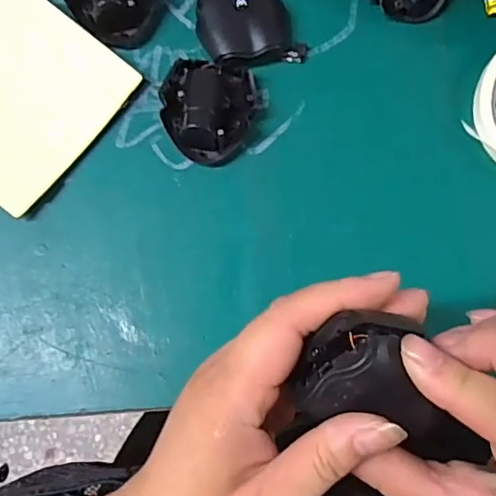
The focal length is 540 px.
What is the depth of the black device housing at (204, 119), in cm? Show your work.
Endpoints: (208, 61), (208, 167)
True size ≈ 6.2 cm
Size in the image = 167 - 61 = 106 px
Depth = focal length * true size / size in the image = 540 * 6.2 / 106 = 31.6 cm
